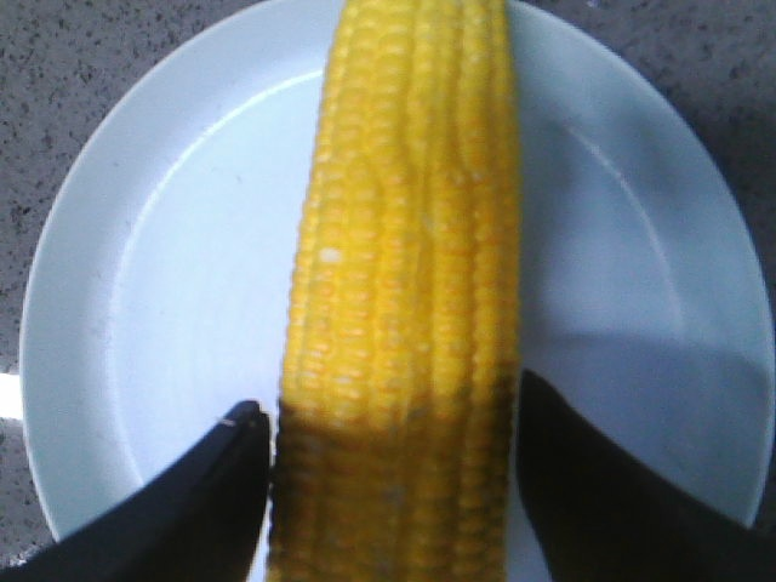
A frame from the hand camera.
> For the corn at (400,364), the stationary target, which direction must the plate at (154,303) be moved horizontally in the image?
right
> Moving the gripper 4 cm ahead, are its fingertips left short of the plate at (154,303)? Return a boolean.
true
> In this image, which way should the gripper move vertically to get farther from the corn at (400,364)? Answer up or down.
down
> The plate at (154,303) is the target. Does the corn at (400,364) need to go farther from the camera or closer to it to reach it? Answer with one word.
farther
